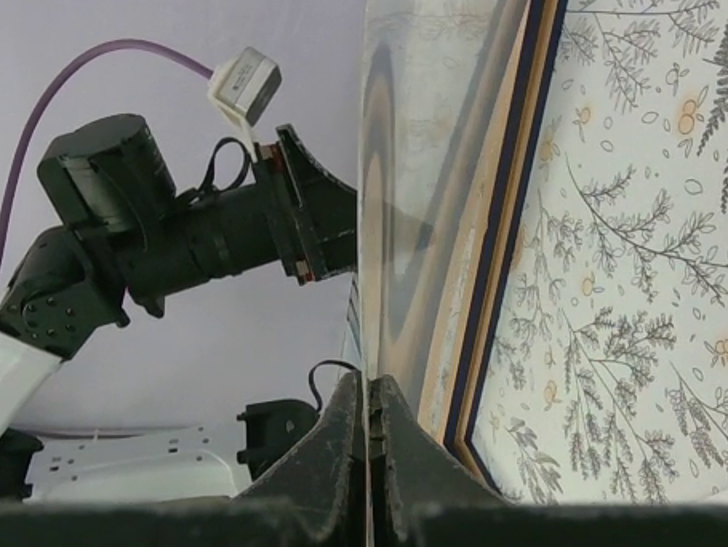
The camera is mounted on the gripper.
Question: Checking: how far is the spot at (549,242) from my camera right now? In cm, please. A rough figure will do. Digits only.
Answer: 36

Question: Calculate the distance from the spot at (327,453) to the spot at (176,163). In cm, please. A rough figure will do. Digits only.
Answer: 72

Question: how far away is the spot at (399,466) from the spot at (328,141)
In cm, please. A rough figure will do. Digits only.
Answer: 71

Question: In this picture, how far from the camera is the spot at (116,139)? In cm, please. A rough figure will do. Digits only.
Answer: 38

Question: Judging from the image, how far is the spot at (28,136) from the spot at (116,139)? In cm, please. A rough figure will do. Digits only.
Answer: 41

